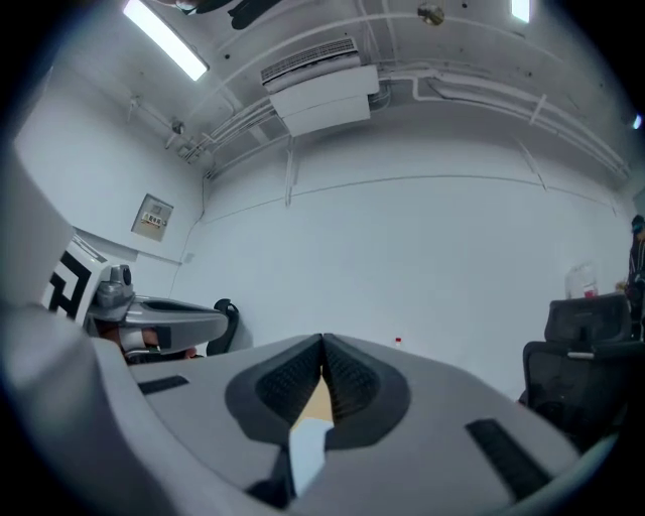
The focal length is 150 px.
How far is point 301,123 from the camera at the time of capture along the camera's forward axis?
1206mm

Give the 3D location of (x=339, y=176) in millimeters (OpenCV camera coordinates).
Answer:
(128, -701, 1228)

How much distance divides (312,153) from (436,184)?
123.2 cm

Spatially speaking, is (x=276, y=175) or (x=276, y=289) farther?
(x=276, y=175)

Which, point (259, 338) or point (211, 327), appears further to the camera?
point (259, 338)

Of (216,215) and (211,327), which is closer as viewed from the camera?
(211,327)

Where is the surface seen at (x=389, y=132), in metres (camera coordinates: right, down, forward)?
(0.646, -1.241, 1.190)

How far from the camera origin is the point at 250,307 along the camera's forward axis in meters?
1.170

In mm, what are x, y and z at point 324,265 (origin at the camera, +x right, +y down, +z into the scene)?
(-2, 57, 1055)

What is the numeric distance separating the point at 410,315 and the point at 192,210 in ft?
9.387

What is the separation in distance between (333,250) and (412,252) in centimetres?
52.7

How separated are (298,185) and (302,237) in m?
0.559

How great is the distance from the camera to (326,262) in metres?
1.057

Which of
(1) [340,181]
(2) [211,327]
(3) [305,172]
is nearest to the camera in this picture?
(2) [211,327]

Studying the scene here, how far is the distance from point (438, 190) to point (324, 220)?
896 millimetres

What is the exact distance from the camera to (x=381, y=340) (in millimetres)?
801

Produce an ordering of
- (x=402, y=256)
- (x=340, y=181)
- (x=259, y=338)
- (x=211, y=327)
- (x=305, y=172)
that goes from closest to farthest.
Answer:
1. (x=211, y=327)
2. (x=402, y=256)
3. (x=259, y=338)
4. (x=340, y=181)
5. (x=305, y=172)

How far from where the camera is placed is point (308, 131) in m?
1.294

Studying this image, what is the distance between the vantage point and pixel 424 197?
93.1cm

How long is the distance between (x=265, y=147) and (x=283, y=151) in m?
0.372

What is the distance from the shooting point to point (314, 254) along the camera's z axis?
43.37 inches

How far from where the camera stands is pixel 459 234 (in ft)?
2.595

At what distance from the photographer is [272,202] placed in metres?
1.408
